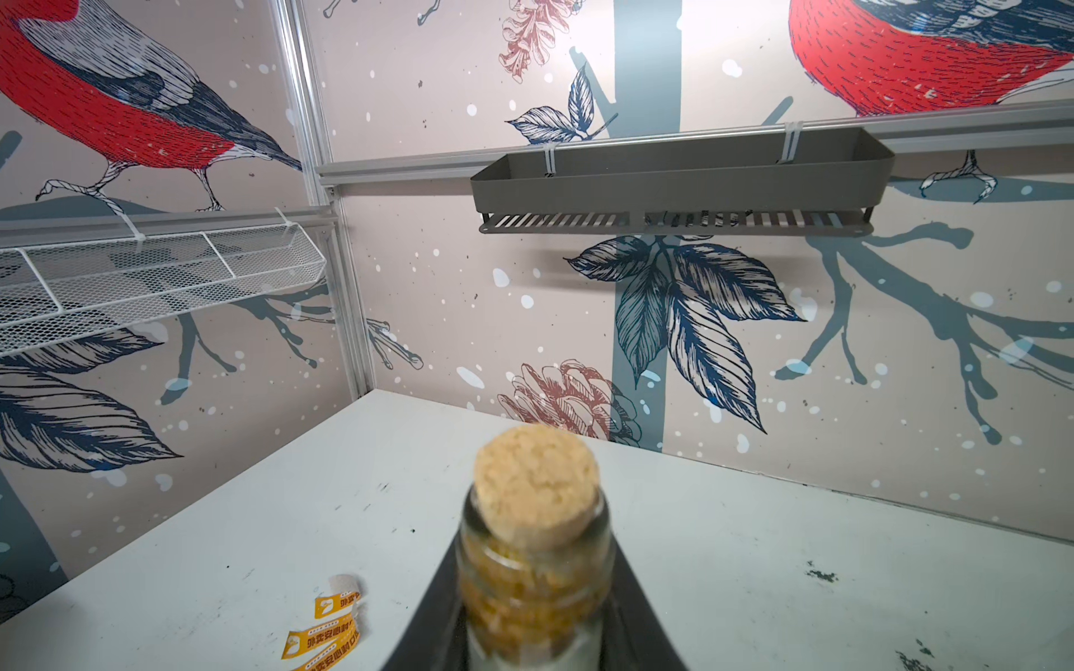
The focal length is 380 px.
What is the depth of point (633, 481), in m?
0.537
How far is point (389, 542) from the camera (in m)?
0.457
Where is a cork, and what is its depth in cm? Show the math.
Pixel: (535, 483)
Opposite edges: (474, 492), (600, 481)
Span in the image = sqrt((600 - 474)^2 + (492 - 481)^2) = 126 px
Real span ≈ 2.2 cm
Depth = focal length * real span / span in the image = 380 * 2.2 / 126 = 6.6 cm
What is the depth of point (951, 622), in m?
0.353
